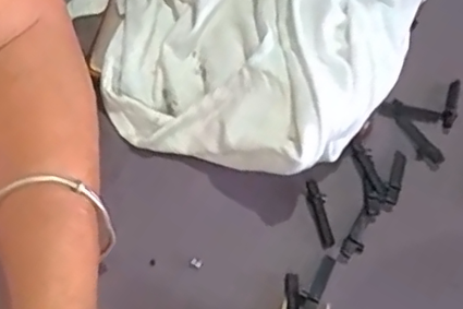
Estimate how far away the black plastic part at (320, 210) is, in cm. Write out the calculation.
Edges: (310, 179), (328, 249)
Real size: about 3.8 cm
Size in pixels = sqrt((328 - 310)^2 + (249 - 179)^2) = 72 px
Focal length: about 640 px
Distance from the camera = focal length * real size / size in pixels = 640 * 3.8 / 72 = 33.8 cm
